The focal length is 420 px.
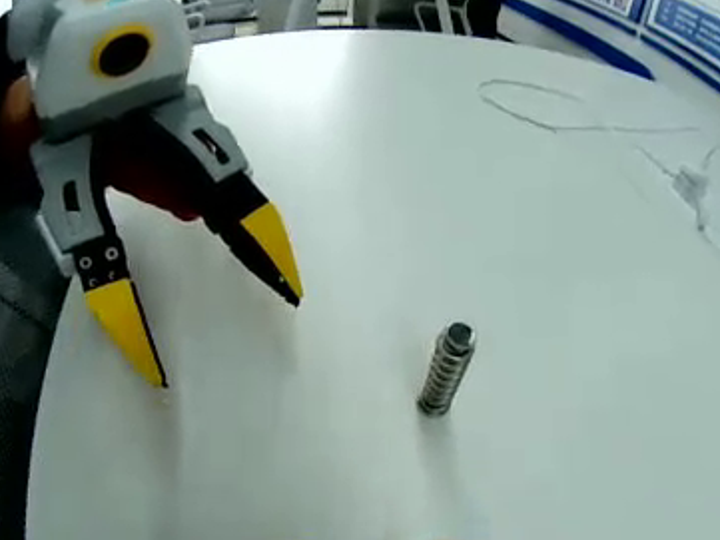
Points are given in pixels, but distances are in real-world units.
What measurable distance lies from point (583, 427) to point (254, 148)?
1.090 ft

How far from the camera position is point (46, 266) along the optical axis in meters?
0.243

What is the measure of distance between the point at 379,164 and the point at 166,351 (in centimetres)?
22.2

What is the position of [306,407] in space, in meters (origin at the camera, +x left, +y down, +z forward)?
(0.026, 0.065, 0.192)

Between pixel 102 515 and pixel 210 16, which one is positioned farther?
pixel 210 16

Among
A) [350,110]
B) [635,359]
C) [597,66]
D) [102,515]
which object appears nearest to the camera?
[102,515]

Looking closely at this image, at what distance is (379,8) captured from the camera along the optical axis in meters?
2.363

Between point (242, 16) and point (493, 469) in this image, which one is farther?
point (242, 16)

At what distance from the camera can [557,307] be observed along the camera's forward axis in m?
0.244

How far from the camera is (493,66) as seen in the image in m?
0.585

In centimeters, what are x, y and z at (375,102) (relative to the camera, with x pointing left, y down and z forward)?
(-1.6, -18.5, 43.5)

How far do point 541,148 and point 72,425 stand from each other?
0.453 metres

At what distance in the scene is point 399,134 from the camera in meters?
0.385

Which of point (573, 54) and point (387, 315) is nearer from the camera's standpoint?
point (387, 315)

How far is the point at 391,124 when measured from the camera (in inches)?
15.68

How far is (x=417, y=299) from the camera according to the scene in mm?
242

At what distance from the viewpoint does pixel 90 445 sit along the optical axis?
0.555ft

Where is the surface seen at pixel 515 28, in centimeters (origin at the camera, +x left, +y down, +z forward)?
(-141.9, -238.8, 336.3)

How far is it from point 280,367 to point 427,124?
0.299 meters

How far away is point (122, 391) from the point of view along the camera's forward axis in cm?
19.2

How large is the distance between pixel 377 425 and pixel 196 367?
99 mm

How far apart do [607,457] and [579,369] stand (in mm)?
54

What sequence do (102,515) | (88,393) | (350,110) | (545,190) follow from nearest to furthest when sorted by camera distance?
1. (102,515)
2. (88,393)
3. (545,190)
4. (350,110)
